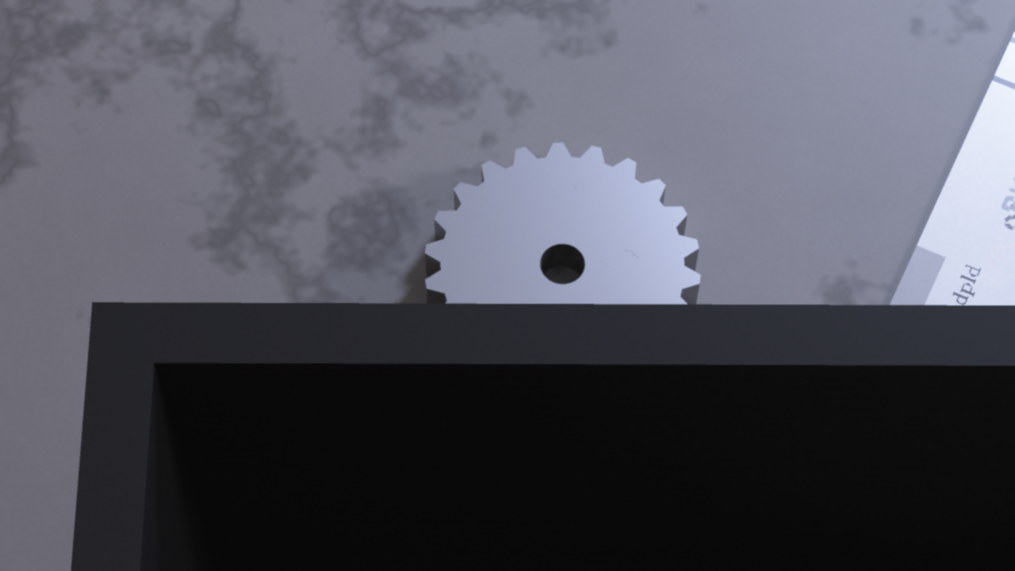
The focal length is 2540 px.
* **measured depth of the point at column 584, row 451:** 37.4 cm
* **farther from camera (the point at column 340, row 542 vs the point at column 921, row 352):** The point at column 340, row 542
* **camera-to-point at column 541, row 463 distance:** 37.8 cm
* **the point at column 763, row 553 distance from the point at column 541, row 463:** 5.4 cm
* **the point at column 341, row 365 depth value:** 34.6 cm
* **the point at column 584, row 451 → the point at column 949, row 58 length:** 16.7 cm
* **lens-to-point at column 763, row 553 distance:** 41.4 cm
